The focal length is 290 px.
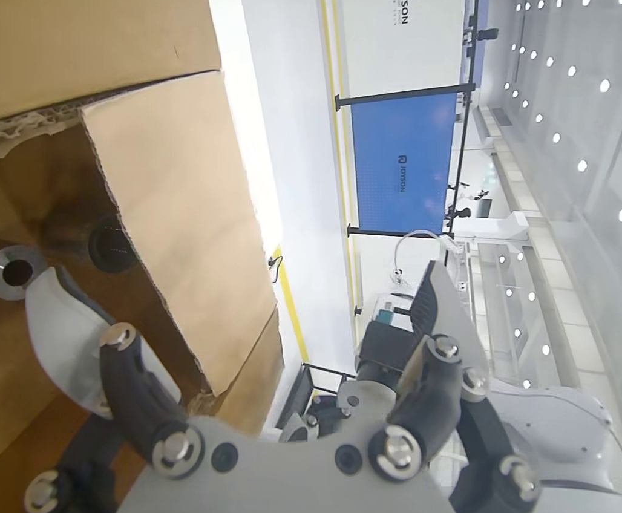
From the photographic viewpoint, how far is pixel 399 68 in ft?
7.819

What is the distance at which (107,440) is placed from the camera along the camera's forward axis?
7.6 cm

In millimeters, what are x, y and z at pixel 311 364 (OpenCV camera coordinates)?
(3, 1042, 2809)

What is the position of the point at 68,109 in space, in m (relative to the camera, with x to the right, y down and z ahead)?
(-0.098, -0.060, 0.105)

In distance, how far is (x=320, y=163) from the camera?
8.568 feet

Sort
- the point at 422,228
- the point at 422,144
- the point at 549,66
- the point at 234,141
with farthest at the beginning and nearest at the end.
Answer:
the point at 549,66 → the point at 422,228 → the point at 422,144 → the point at 234,141

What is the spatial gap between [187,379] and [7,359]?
0.143 m

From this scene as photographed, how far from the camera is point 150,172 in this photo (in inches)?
5.58

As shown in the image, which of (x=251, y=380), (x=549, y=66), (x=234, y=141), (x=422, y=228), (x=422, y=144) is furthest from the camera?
(x=549, y=66)

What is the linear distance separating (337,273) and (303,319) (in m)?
0.907

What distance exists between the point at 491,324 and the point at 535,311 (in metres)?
0.781

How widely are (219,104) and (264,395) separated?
0.293 metres

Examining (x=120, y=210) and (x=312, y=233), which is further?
(x=312, y=233)

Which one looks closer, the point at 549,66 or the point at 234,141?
the point at 234,141

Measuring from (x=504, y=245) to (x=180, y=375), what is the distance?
682.2cm

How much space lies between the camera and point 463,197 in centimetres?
571.3

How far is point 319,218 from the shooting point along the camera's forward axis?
2721 millimetres

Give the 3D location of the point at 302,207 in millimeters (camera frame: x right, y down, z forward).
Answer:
(-67, -394, 2354)

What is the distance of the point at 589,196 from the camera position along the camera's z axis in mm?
4790

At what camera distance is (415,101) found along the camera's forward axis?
8.300 ft

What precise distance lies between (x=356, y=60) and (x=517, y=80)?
5.123m

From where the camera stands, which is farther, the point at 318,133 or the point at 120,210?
the point at 318,133

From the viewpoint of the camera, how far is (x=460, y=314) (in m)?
0.102
